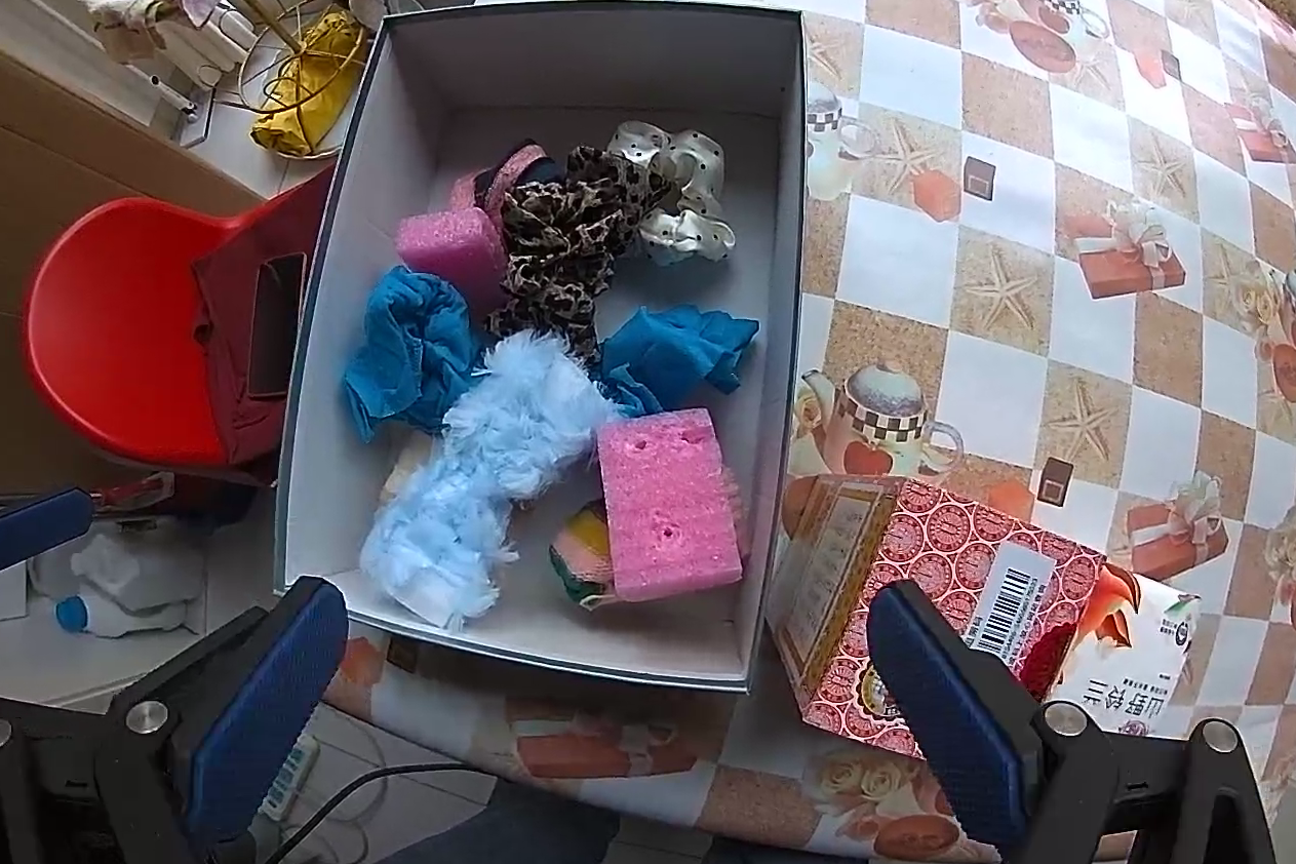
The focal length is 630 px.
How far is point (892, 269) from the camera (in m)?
0.309
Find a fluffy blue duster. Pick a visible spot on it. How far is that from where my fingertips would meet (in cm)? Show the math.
Where the fingertips would meet: at (610, 575), depth ≈ 12.9 cm
Fluffy blue duster: at (435, 544), depth ≈ 25.1 cm
Forward = object depth − fingertip depth = 25.1 − 12.9 = 12.2 cm
Right of the fingertips ≈ -7.1 cm
Down from the fingertips ≈ 2.3 cm
Distance = √(forward² + right² + down²) = √(12.2² + (-7.1)² + 2.3²) = 14.3 cm
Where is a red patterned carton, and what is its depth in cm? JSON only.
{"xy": [1006, 581], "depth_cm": 14.9}
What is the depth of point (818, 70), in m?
0.324
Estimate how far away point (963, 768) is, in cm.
7.0
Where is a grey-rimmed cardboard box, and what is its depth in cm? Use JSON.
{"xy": [458, 85], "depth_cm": 32.6}
